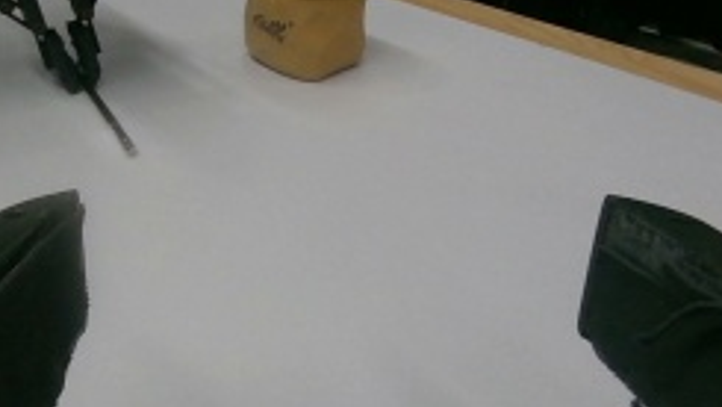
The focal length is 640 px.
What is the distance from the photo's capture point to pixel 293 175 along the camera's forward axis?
1.101 feet

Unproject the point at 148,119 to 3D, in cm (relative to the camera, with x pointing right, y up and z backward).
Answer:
(-12.8, 5.1, -37.4)

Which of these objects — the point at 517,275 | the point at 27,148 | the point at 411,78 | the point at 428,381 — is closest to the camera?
the point at 428,381

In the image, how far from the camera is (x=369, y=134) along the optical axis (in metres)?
0.376

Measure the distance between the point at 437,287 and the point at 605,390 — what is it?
0.072 meters

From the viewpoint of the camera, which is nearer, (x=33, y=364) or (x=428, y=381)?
(x=33, y=364)

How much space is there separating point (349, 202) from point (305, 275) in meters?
0.059

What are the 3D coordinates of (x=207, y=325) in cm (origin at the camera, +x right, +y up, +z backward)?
(-6.0, -4.8, -24.7)

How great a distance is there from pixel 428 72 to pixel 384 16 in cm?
10.8

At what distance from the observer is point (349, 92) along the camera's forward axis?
41.6cm

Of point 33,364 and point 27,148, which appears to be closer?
point 33,364

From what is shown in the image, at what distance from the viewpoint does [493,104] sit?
0.414m

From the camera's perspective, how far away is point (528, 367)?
0.245 meters

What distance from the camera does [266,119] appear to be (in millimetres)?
382

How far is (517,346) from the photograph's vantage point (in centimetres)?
25.3

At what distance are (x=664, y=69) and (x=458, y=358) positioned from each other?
1.202 feet

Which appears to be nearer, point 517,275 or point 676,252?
point 676,252

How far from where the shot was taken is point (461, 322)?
26.1 cm

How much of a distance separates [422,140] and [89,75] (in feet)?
0.708

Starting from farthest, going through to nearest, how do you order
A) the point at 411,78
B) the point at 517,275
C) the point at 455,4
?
1. the point at 455,4
2. the point at 411,78
3. the point at 517,275

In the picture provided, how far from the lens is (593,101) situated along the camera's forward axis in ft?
1.385

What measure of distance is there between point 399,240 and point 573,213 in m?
0.088

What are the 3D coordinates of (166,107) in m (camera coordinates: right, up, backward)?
(-0.122, 0.060, -0.389)
